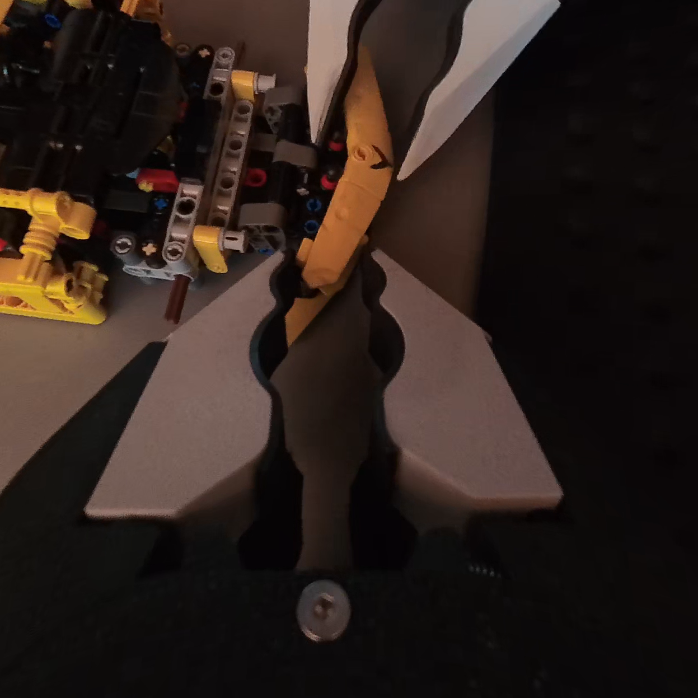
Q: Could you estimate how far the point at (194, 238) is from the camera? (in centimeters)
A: Its depth is about 13.5 centimeters.
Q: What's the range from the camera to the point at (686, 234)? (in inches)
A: Roughly 6.0 inches from the viewpoint.
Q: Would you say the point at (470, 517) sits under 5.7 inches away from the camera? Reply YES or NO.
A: YES
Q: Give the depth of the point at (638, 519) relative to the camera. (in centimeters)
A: 6.8 centimeters.
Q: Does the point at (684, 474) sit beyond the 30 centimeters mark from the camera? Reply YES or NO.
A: NO
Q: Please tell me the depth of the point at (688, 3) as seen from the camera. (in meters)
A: It's 0.178 meters away.
